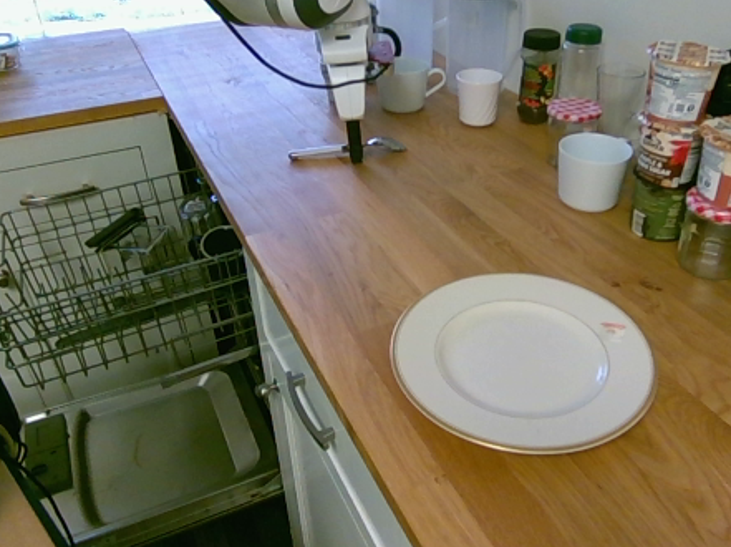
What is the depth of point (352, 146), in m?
0.992
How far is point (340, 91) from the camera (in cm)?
89.2
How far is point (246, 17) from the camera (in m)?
0.851
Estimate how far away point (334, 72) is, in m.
0.885
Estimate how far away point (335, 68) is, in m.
0.887
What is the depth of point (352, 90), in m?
0.892
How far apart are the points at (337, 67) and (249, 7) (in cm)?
13.7
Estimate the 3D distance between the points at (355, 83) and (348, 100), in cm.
2.5
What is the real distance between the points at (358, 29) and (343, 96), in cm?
10.2
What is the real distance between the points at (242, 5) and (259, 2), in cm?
3.1
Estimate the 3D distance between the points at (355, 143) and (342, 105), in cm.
9.7
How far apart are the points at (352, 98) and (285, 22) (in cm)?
13.5
